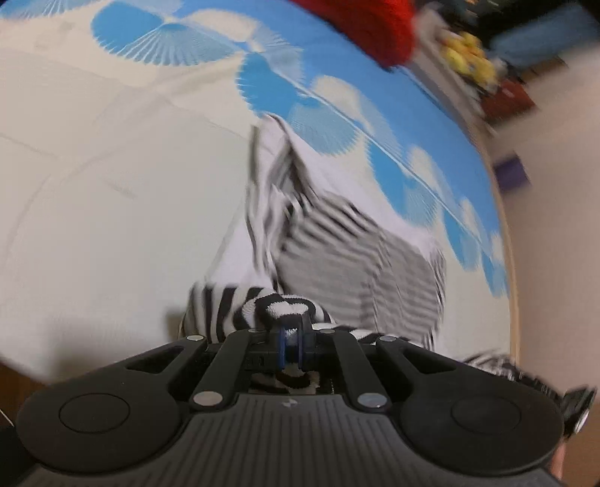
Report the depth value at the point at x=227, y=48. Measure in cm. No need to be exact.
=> About 37 centimeters.
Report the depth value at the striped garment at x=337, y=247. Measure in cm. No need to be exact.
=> About 35 centimeters.
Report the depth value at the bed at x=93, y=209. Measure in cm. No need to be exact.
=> About 22 centimeters.
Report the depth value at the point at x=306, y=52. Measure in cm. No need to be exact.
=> About 50 centimeters.
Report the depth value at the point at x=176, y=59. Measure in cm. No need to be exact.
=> About 31 centimeters.
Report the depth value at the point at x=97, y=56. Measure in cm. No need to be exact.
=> About 23 centimeters.
